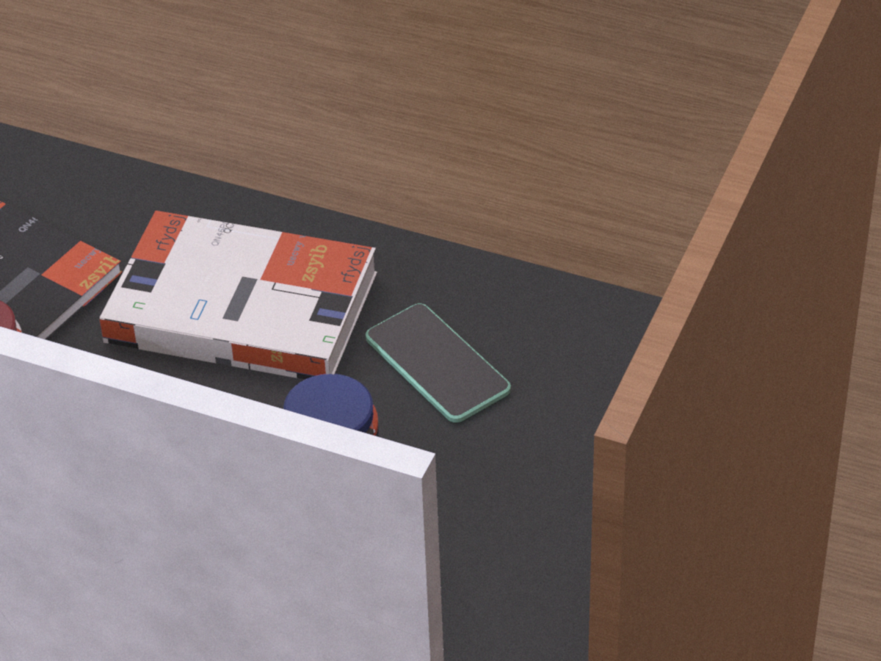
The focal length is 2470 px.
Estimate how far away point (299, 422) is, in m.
1.430
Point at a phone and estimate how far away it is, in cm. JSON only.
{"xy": [437, 363], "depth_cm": 226.6}
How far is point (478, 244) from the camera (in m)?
3.593
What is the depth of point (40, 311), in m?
2.318
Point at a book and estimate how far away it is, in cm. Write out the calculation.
Position in the image: (239, 296)
Edge pixels: (122, 276), (358, 316)
Size in pixels = √((358 − 122)² + (316 − 276)²) = 239 px
True size ≈ 22.6 cm
Distance = focal length × true size / size in pixels = 2470 × 22.6 / 239 = 233.6 cm
